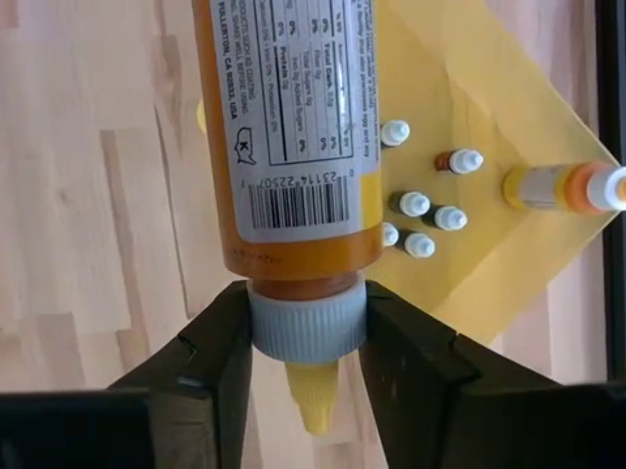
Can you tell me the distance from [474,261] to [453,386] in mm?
328

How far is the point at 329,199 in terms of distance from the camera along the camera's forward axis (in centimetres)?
7.6

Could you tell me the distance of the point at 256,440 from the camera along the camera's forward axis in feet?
1.16

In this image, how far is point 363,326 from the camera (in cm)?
9.4

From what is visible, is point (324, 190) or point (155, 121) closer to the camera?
point (324, 190)

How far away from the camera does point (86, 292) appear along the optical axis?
315mm

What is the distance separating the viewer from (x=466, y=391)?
0.06m

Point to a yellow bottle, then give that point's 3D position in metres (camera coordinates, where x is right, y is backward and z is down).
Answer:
[287,130], at (-0.005, -0.073, -0.018)

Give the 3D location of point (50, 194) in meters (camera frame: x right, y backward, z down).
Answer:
(-0.199, -0.303, -0.030)

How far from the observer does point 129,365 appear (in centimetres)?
32.7

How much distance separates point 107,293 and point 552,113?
1.162ft

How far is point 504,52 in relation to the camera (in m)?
0.30

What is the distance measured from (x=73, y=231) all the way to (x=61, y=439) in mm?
322

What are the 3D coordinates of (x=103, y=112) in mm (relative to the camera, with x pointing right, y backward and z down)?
(-157, -304, -92)

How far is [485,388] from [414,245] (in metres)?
0.26

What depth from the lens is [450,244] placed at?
1.198ft

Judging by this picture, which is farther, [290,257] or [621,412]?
[290,257]

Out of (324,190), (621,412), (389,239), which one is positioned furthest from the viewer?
(389,239)
